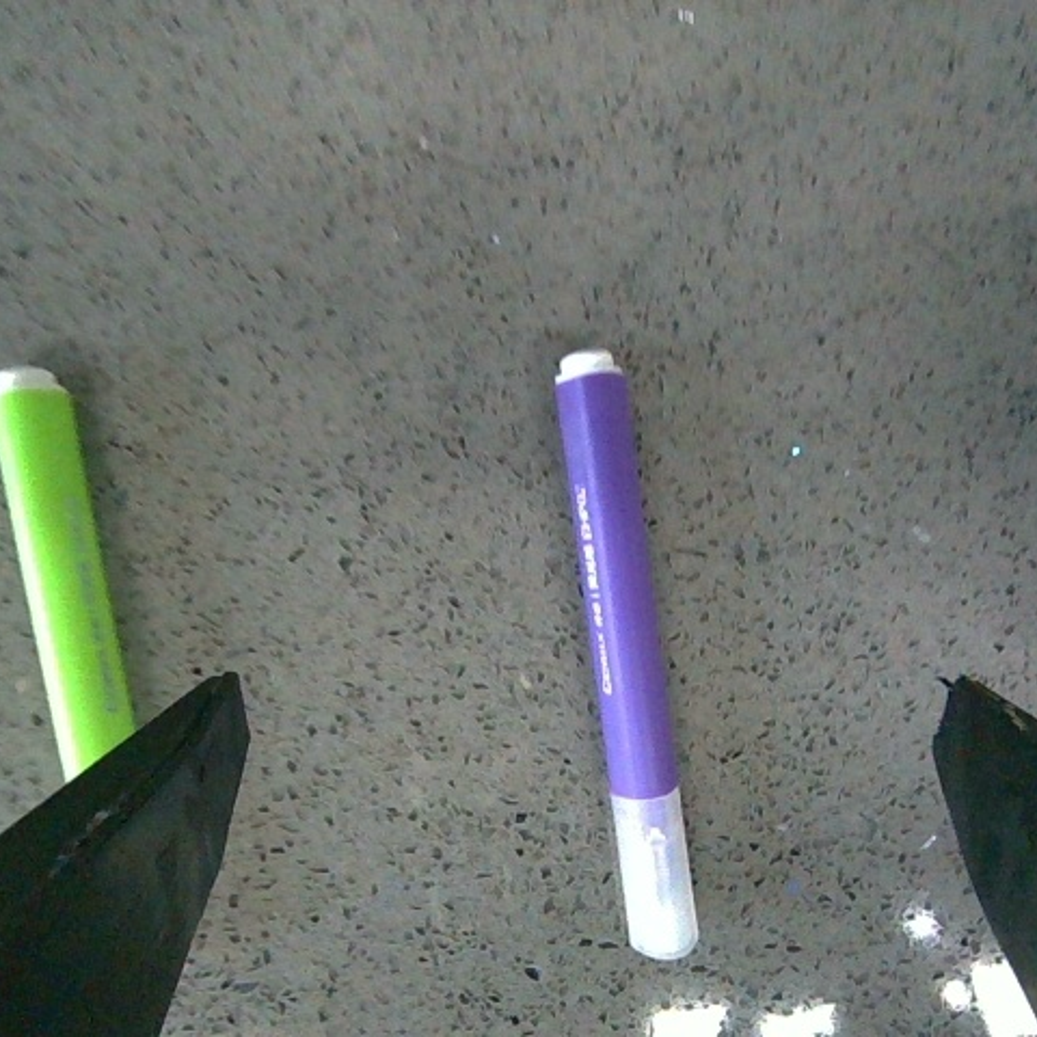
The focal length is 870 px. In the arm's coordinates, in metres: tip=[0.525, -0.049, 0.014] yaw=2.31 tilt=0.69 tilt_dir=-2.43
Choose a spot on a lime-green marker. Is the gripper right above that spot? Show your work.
Lime-green marker: at (29, 405)
Where the gripper would land: (527, 696)
Error right in the image ≈ -0.106 m
Error up in the image ≈ 0.056 m
Image right, in the arm's axes = (cos(yaw), sin(yaw)) = (cos(2.31), sin(2.31)) = (-0.674, 0.739)
Image up, in the arm's axes = (-sin(yaw), cos(yaw)) = (-0.739, -0.674)
Move = error right · image right + error up · image up = -0.106 · (-0.674, 0.739) + 0.056 · (-0.739, -0.674) = (0.030, -0.116) m
Target = tip + move = (0.525, -0.049) + (0.030, -0.116) = (0.555, -0.165) m
Distance to move = √(0.030² + (-0.116)²) = 0.120 m
Lined up (within 0.02 m)? 0.120 ≥ 0.02, so no
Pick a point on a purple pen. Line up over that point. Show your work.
Purple pen: at (590, 387)
Where the gripper would land: (527, 696)
Error right in the image ≈ 0.011 m
Error up in the image ≈ 0.066 m
Image right, in the arm's axes = (cos(yaw), sin(yaw)) = (cos(2.31), sin(2.31)) = (-0.674, 0.739)
Image up, in the arm's axes = (-sin(yaw), cos(yaw)) = (-0.739, -0.674)
Move = error right · image right + error up · image up = 0.011 · (-0.674, 0.739) + 0.066 · (-0.739, -0.674) = (-0.056, -0.036) m
Target = tip + move = (0.525, -0.049) + (-0.056, -0.036) = (0.469, -0.085) m
Distance to move = √((-0.056)² + (-0.036)²) = 0.067 m
Already lined up (within 0.02 m)? 0.067 ≥ 0.02, so no
